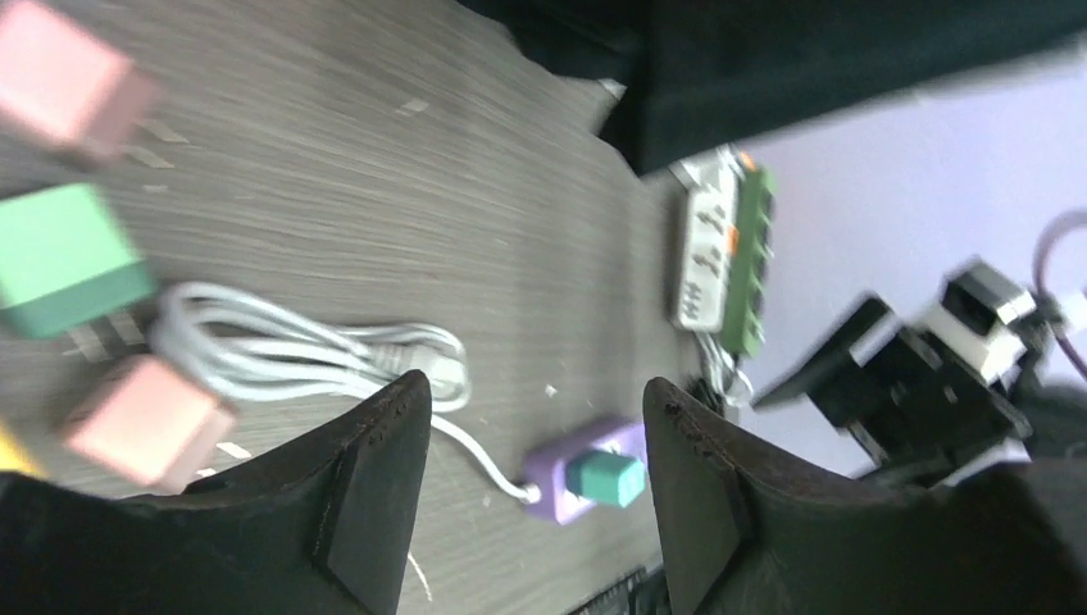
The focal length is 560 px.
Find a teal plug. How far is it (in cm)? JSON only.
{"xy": [605, 474], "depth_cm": 39.8}
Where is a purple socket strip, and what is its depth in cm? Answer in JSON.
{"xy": [613, 434], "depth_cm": 48.1}
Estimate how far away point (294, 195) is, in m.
0.28
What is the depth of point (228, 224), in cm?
25.6
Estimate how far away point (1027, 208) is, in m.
0.69
